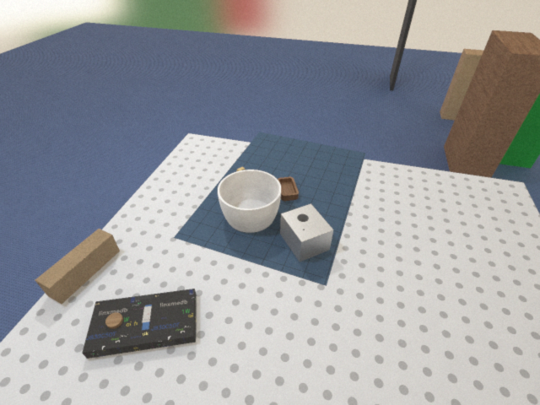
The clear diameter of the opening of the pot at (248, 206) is 14.1 cm.
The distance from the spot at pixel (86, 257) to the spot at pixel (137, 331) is 19.6 cm.
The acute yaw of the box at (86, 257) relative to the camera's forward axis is 26°.
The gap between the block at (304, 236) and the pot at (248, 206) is 2.3 cm.
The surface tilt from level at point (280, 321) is 0°.
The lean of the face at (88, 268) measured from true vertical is 0°.
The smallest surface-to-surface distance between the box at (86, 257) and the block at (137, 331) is 7.1 cm.
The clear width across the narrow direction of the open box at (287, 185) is 3.6 cm.
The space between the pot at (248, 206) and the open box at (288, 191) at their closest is 3.1 cm.
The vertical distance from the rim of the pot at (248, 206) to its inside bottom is 8.4 cm.
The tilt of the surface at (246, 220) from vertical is 7°.
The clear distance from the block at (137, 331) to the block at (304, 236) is 22.6 cm.
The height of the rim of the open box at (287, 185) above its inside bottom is 1.3 cm.
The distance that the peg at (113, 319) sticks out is 0.7 cm.
